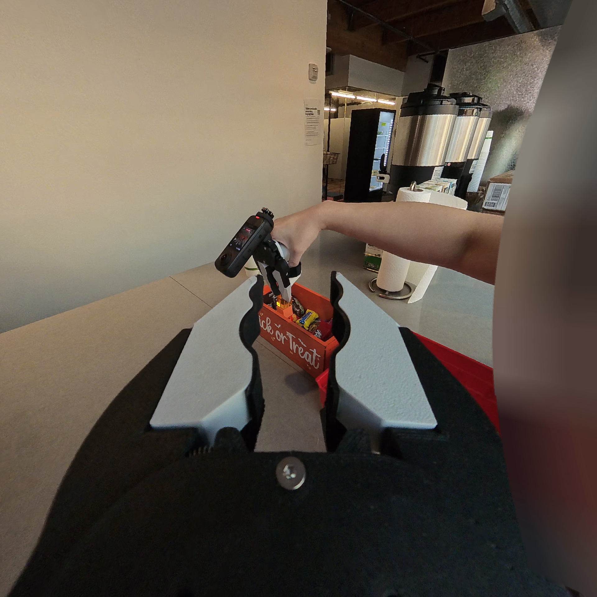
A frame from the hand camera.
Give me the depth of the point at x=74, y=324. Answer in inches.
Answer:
Looks like 26.4 in.
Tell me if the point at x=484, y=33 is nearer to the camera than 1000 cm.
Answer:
yes
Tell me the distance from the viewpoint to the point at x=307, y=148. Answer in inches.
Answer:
114.9 in.
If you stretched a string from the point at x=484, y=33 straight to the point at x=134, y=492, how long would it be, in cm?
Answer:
They're about 779.6 cm apart.
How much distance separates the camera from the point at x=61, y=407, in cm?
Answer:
It's about 45.9 cm away.
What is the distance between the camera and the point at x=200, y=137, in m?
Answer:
2.075 m from the camera.
